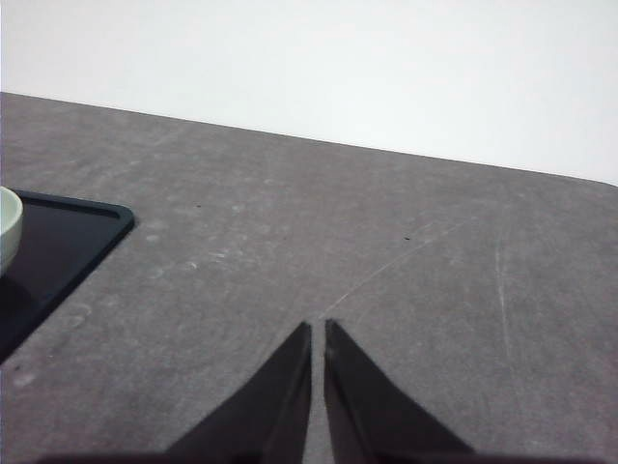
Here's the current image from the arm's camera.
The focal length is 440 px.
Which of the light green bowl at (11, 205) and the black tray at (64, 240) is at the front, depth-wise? the light green bowl
